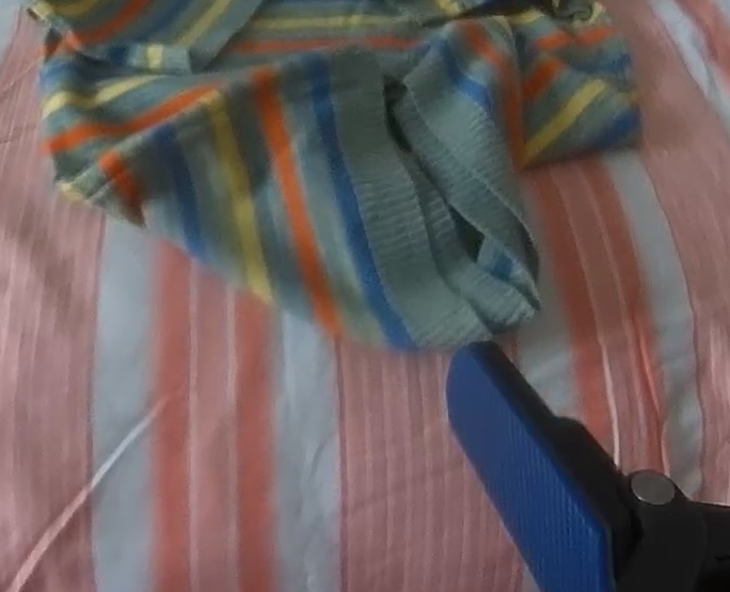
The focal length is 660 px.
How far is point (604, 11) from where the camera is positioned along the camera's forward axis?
33.9cm

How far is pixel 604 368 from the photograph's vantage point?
0.880ft

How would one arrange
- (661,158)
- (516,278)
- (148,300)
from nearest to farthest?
(516,278), (148,300), (661,158)

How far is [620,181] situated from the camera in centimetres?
31.1

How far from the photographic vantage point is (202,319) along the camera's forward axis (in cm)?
25.9

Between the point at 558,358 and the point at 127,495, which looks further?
the point at 558,358

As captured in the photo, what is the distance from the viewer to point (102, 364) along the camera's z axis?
245 mm

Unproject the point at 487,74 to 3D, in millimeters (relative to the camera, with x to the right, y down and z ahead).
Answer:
(49, -81, 239)

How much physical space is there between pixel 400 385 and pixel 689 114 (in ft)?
0.766

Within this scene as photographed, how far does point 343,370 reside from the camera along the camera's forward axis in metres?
0.255

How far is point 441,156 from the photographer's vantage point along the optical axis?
0.226 meters

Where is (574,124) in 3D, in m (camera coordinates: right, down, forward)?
(0.106, -0.077, 0.304)

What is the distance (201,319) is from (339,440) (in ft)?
0.244

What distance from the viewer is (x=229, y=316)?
0.860 ft

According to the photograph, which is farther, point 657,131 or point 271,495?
point 657,131

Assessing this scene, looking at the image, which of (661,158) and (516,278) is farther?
(661,158)

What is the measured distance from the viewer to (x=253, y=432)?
0.791ft

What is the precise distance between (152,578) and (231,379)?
83mm

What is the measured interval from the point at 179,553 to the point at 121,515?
0.085 ft

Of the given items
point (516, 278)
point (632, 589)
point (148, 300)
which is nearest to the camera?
point (632, 589)

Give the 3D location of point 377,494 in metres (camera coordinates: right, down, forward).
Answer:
(0.008, 0.073, 0.237)

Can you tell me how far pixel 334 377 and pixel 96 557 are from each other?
11.2 cm

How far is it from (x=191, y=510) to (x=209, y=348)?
0.214 ft
